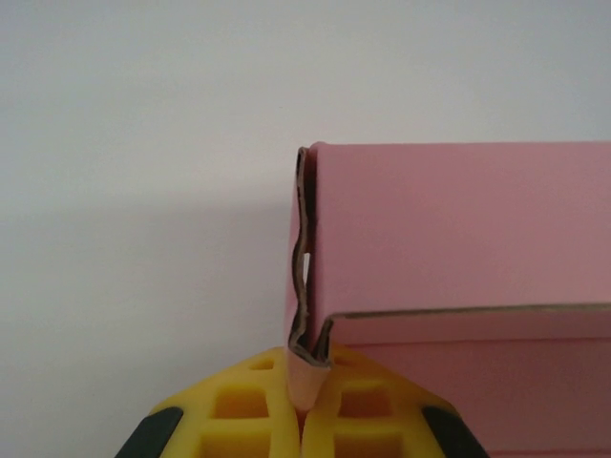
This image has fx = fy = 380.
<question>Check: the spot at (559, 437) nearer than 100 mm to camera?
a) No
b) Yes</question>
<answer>a</answer>
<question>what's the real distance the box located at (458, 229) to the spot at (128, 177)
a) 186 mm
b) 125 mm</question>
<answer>a</answer>
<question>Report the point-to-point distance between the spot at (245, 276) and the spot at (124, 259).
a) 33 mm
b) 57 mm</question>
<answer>b</answer>
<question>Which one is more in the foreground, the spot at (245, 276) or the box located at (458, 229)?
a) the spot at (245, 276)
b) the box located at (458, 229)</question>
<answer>b</answer>
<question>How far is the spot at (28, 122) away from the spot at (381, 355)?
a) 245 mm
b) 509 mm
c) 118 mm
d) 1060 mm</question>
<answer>a</answer>
